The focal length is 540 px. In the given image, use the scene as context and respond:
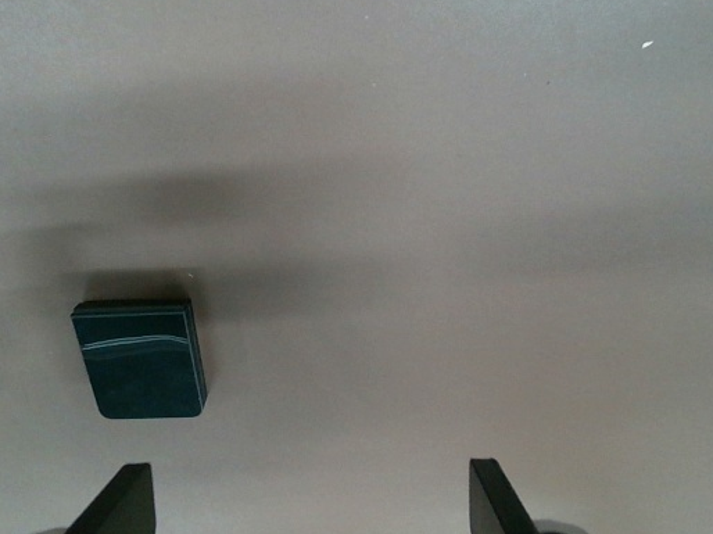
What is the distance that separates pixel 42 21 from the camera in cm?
27.3

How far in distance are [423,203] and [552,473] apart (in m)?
0.233

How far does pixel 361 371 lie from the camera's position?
0.360 metres

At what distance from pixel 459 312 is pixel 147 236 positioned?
0.198 meters

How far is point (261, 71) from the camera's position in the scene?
0.931 ft

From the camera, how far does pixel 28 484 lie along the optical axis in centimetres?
39.9

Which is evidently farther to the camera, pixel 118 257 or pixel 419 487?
pixel 419 487

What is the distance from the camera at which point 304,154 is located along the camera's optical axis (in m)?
0.302

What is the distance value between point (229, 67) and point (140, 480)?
217 mm

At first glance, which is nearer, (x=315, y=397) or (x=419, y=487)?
(x=315, y=397)

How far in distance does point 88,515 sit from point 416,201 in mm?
237

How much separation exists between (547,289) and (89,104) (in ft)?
0.943

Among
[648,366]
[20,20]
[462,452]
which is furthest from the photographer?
[462,452]

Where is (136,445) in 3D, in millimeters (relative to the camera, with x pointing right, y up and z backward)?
(-161, -131, -385)

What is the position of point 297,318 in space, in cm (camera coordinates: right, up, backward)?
(-3.8, -3.3, -34.4)

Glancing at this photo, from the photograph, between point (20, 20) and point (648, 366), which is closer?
point (20, 20)

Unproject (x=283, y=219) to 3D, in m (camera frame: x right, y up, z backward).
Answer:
(-0.043, 0.028, -0.317)

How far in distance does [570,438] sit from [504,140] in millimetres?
223

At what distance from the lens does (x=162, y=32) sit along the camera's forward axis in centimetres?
27.6

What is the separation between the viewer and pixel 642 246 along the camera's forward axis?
1.066 ft

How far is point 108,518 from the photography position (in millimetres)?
119

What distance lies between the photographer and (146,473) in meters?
0.141

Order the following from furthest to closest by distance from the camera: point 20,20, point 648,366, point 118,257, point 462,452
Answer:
point 462,452 → point 648,366 → point 118,257 → point 20,20
